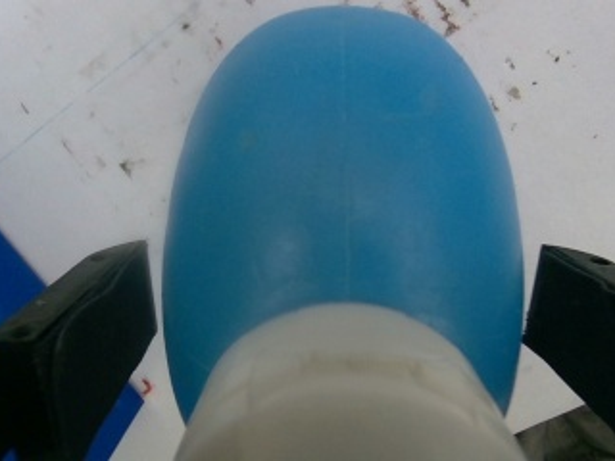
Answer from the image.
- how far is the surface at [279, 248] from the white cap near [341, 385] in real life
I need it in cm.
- 3 cm
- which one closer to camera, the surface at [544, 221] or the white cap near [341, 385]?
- The white cap near [341, 385]
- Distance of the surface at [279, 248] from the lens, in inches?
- 3 in
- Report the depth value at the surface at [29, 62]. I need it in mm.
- 201 mm
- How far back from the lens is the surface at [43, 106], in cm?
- 21 cm
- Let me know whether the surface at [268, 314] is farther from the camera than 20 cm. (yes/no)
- No
